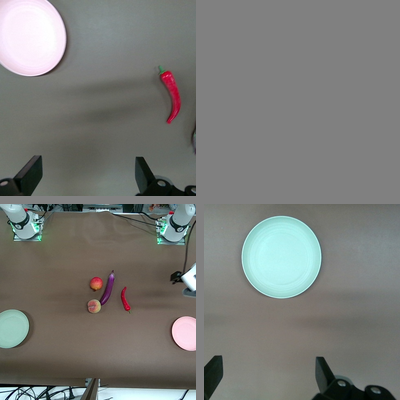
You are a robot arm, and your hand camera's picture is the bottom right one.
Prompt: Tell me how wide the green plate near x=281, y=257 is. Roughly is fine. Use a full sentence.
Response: The width of the green plate near x=281, y=257 is 0.23 m.

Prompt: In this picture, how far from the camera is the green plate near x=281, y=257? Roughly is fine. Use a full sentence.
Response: The range from the camera to the green plate near x=281, y=257 is 0.47 m.

